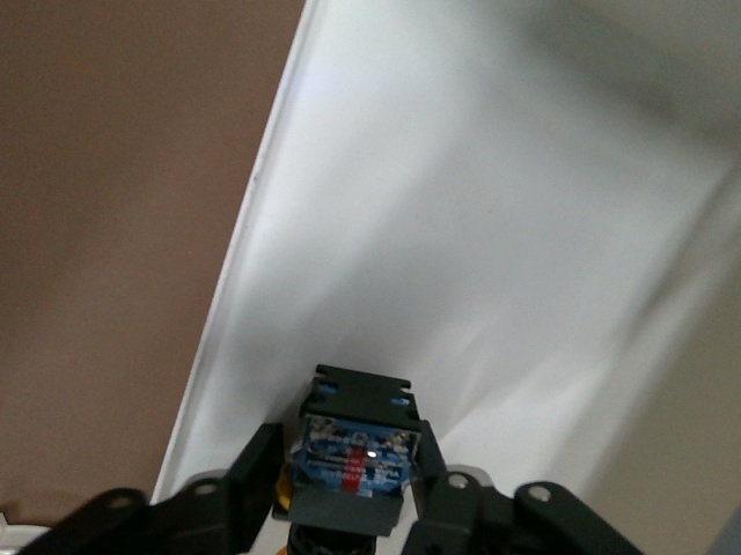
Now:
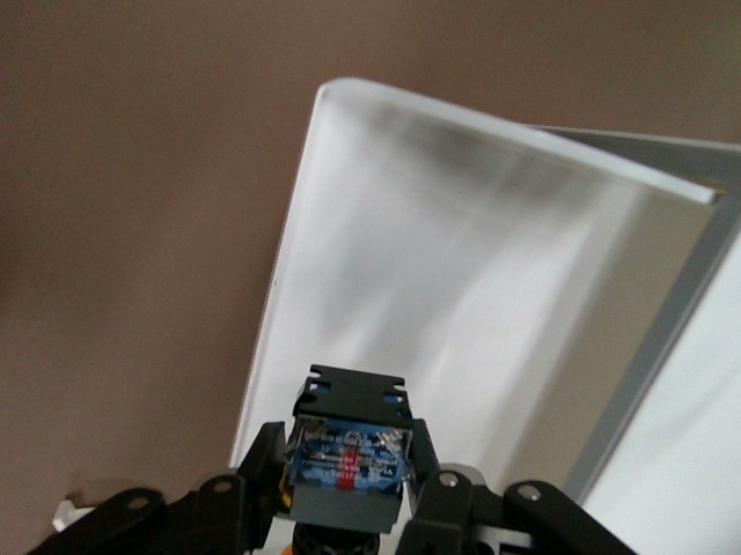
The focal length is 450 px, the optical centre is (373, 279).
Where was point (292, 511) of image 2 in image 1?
moved
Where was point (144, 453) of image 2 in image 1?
[97, 467]
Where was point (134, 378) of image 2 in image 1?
[97, 371]
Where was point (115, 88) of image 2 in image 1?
[115, 16]
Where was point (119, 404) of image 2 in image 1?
[75, 401]
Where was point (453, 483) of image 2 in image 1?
on the gripper
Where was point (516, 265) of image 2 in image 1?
[613, 220]
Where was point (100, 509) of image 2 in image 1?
on the gripper
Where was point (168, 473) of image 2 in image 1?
hidden
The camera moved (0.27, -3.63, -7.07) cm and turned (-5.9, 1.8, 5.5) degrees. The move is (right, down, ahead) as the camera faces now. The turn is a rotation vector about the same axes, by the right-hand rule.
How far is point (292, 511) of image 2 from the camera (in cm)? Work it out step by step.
Same point in image 1: it moved, so can't triangulate
Estimated depth ≈ 12.8 cm
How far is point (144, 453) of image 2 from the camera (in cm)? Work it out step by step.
Same point in image 1: (97, 467)
Lens distortion: small
Corrected for the turn = (97, 467) rotated by (5.9, -1.8, -5.5) degrees = (106, 443)
Shift in x = 106 − 144 = -38 px
Pixels from centre = 106 − 373 = -267 px
Depth = (focal length × move right − pixels from centre × move ahead) ÷ shift = (450 × 0.27 − (-267) × (-7.07)) ÷ (-38) = (121.5 − 1887.69) ÷ (-38) = -1766.19 ÷ (-38) = 46.5 cm
